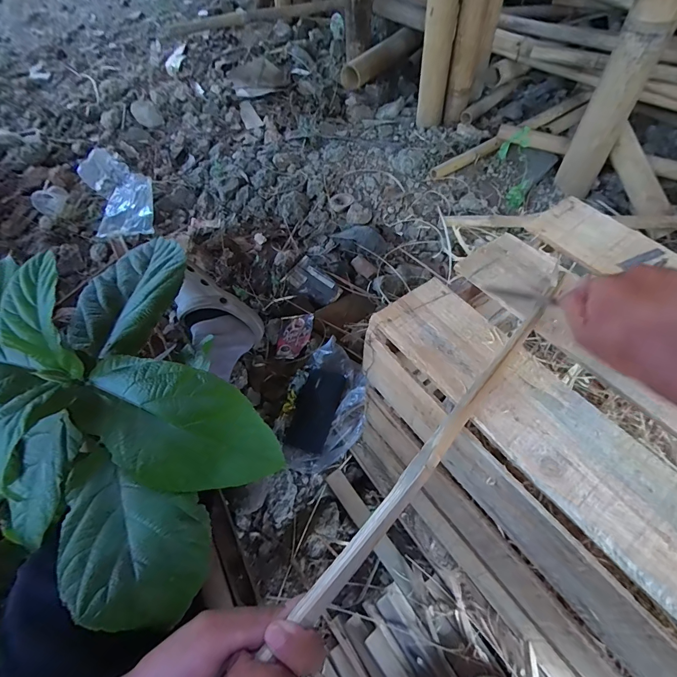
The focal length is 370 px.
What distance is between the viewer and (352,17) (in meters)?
1.30

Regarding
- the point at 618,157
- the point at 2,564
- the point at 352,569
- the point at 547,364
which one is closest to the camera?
the point at 352,569

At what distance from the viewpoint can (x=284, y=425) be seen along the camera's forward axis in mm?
721

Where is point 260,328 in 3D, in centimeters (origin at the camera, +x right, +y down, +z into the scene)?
(-16.8, -2.1, 80.4)

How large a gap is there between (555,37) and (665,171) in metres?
0.59

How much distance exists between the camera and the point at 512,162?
1096 millimetres

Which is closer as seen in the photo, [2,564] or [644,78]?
[2,564]

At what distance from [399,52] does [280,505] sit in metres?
1.59

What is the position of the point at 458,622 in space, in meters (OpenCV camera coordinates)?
(0.171, 0.404, 0.528)

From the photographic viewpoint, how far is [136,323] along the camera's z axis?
1.416 ft

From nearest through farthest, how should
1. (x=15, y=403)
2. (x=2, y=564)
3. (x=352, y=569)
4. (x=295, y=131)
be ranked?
(x=352, y=569) → (x=15, y=403) → (x=2, y=564) → (x=295, y=131)

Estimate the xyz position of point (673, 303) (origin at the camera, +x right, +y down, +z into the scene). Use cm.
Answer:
(24.7, -2.6, 27.4)

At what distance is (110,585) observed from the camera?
1.149 ft

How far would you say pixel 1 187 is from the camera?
42.81 inches

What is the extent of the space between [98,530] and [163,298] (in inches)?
9.87

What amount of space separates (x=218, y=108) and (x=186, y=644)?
1.48 metres

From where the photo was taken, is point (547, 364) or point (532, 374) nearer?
point (532, 374)

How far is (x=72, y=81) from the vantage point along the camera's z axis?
55.02 inches

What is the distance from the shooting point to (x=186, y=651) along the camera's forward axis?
20.9 cm

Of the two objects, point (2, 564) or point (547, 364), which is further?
point (547, 364)

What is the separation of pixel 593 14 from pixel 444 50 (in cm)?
79.7

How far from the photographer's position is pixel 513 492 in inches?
12.56

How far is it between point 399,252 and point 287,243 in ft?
0.99
